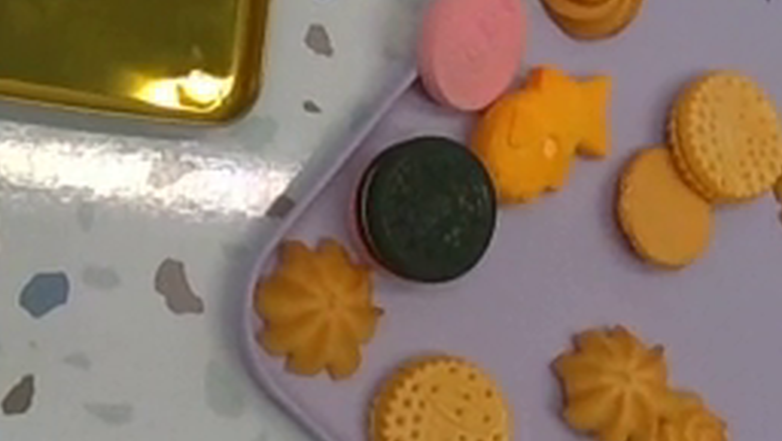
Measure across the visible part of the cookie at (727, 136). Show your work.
True size: about 4.8 cm
Edge pixels: (727, 71), (727, 202)
Size in the image = 202 - 71 = 131 px
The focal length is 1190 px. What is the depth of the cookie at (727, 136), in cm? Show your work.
Distance from the camera = focal length * true size / size in the image = 1190 * 4.8 / 131 = 43.6 cm
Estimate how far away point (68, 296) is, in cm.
35.4
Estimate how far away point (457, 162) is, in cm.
37.2
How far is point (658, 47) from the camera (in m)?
0.421
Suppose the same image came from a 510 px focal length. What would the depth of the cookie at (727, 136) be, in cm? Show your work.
Distance from the camera = focal length * true size / size in the image = 510 * 4.8 / 131 = 18.7 cm
